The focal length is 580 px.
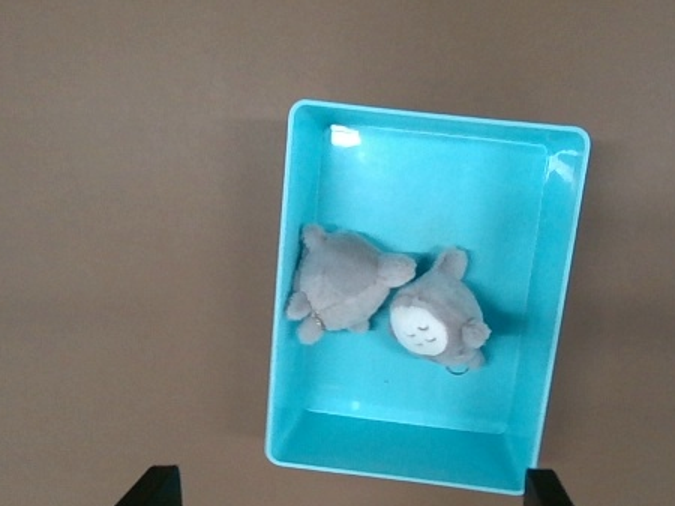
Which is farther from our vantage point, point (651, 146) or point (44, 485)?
point (44, 485)

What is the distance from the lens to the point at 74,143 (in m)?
0.615

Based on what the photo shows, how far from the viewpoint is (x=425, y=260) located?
0.582m

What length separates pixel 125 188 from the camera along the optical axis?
61.5 cm

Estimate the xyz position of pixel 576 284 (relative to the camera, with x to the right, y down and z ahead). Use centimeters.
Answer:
(24.1, 3.2, 56.6)

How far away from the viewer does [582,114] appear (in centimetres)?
54.2

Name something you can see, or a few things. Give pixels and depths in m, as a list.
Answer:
- white-faced plush (437, 323): 0.510 m
- blue container (552, 293): 0.489 m

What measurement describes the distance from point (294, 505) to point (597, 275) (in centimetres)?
41.1

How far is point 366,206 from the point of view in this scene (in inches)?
22.96

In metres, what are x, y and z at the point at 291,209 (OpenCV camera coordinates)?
(-0.038, -0.037, 0.509)

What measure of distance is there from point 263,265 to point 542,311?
0.281 m

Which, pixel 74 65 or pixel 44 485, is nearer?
pixel 74 65

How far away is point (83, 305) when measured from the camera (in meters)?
0.640

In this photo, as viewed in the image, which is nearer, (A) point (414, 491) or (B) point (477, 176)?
(B) point (477, 176)

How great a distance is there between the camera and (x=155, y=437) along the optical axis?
0.652 metres

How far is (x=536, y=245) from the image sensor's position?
56.3 cm

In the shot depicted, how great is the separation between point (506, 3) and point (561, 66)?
0.078 metres

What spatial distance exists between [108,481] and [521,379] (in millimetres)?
474
